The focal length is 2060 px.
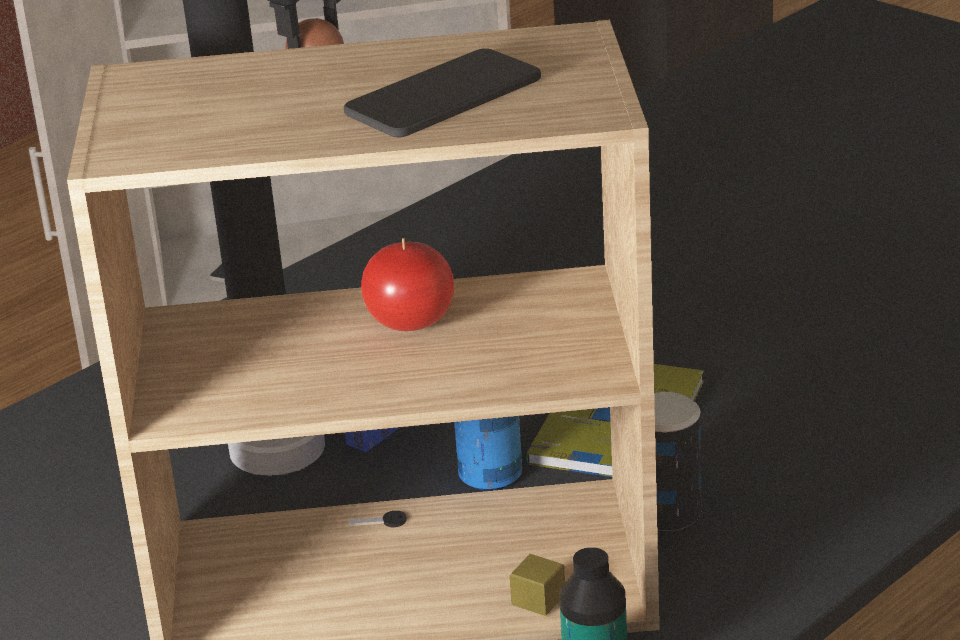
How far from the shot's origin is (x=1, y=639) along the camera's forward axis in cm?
189.9

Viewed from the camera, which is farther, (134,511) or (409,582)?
(409,582)

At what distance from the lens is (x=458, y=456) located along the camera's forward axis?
205.5 cm

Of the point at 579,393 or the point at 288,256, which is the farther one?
the point at 288,256

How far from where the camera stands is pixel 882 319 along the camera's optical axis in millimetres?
2295

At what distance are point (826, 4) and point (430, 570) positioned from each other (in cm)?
147.4

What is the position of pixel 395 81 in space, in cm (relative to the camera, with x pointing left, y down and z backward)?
(7.0, -19.8, -171.1)

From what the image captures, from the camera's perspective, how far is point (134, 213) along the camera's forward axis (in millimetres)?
3521

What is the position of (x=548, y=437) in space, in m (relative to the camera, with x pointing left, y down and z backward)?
(-0.070, 0.120, -2.107)

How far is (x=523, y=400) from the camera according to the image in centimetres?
172.5

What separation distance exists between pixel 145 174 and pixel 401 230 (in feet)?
3.192

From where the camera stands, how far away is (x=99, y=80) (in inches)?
68.92

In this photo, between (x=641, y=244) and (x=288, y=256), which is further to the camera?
(x=288, y=256)

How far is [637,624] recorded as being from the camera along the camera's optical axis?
6.064 feet

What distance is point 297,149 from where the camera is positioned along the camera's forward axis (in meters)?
1.609

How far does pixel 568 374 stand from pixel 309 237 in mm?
2184

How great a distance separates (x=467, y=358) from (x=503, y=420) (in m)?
0.236
